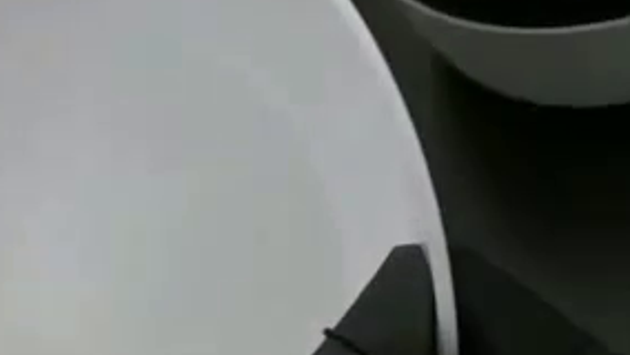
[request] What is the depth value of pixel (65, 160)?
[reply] 15.3 centimetres.
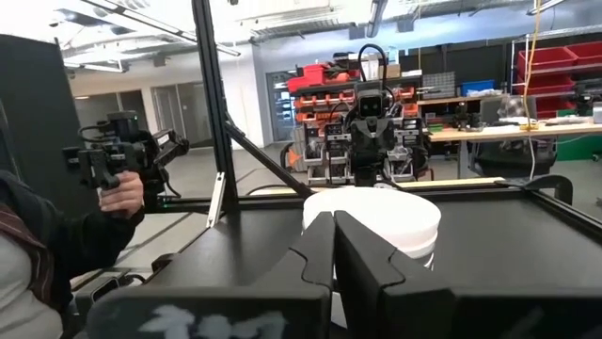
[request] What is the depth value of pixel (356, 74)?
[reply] 230.8 centimetres.
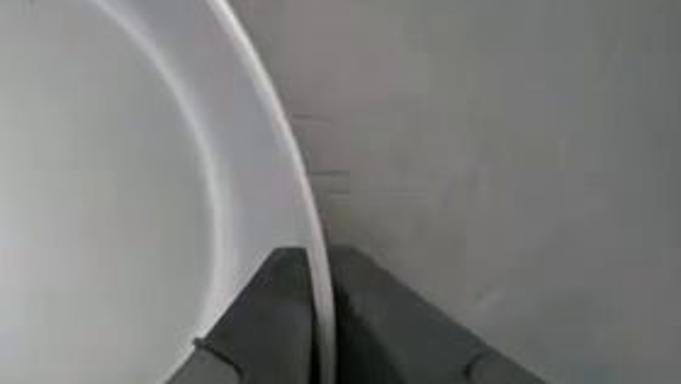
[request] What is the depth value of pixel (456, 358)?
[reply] 7.4 centimetres.
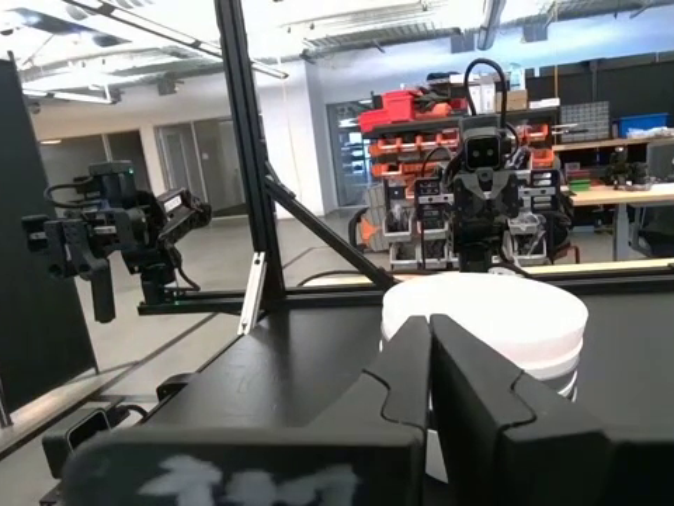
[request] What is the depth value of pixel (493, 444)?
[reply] 5.9 centimetres.
